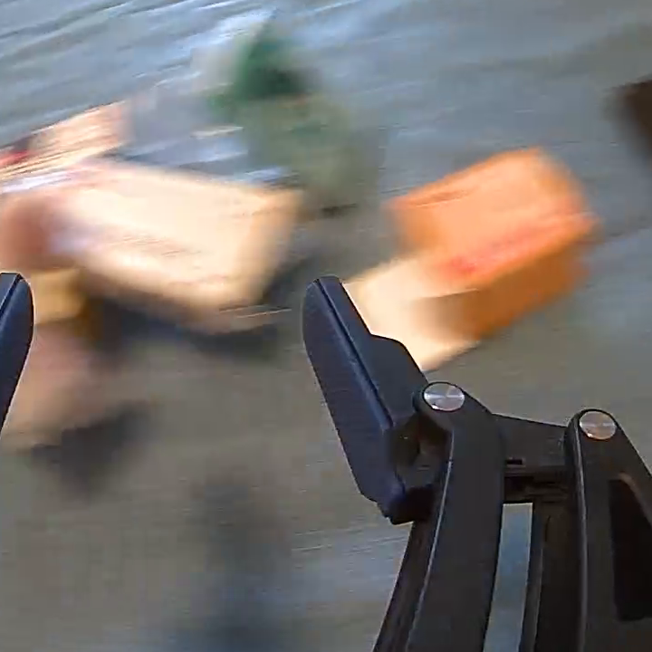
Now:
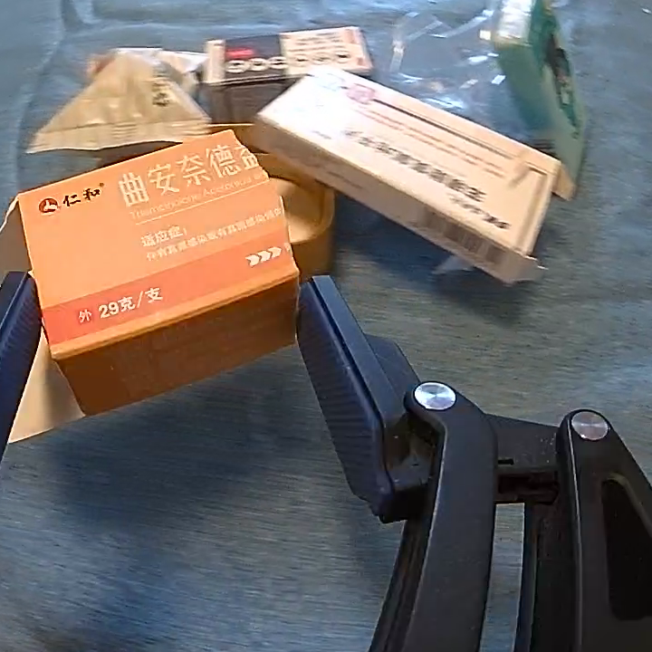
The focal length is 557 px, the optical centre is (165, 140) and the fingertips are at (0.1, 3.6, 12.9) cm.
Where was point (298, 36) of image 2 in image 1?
[96, 113]
